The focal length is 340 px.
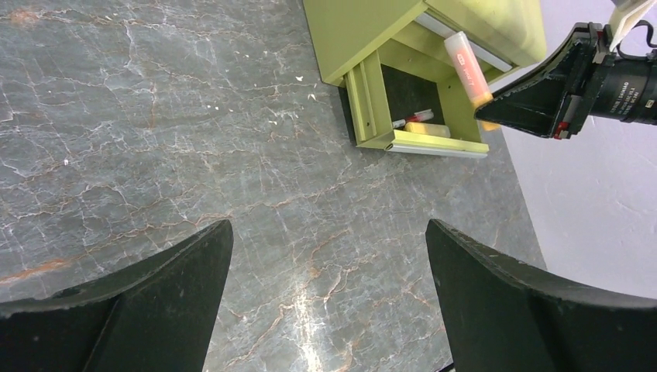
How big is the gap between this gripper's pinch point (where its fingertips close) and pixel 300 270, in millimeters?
169

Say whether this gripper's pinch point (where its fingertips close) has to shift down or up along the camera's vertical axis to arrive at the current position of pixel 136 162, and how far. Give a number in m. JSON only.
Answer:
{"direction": "up", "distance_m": 0.037}

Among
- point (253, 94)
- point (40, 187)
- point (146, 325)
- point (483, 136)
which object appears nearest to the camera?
point (146, 325)

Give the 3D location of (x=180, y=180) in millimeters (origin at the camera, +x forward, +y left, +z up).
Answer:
(259, 119, 5)

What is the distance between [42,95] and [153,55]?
3.41 inches

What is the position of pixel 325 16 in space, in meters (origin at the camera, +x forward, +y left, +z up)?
(0.398, 0.010, 0.204)

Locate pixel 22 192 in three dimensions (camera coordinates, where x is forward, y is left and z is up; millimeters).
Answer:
(196, 184, -3)

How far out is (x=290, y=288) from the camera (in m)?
0.294

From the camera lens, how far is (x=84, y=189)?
21.6 centimetres

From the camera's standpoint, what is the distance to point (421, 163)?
501 mm

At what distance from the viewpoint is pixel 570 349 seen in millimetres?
60

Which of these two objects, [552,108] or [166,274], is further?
[552,108]

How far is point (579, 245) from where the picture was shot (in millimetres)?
706

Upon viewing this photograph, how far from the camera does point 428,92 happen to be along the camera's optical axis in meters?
0.546

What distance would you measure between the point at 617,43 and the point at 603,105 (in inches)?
2.10

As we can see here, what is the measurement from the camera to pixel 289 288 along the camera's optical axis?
292 mm

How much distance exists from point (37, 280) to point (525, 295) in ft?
0.794

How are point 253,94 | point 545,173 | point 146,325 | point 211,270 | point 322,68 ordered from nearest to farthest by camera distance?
point 146,325 < point 211,270 < point 253,94 < point 322,68 < point 545,173

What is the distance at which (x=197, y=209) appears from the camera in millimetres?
261

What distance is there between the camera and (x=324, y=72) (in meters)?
0.403

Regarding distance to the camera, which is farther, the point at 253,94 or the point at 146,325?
the point at 253,94

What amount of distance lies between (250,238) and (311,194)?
0.083m

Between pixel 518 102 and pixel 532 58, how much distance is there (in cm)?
14.6

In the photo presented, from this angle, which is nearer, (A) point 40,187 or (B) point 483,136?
(A) point 40,187

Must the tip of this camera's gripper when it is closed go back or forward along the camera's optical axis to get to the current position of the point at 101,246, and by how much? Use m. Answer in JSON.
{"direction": "forward", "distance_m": 0.063}

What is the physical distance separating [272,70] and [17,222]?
25.1 cm

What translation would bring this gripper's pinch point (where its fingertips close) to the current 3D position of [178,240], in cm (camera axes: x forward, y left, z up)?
(9.6, 11.2, -2.1)
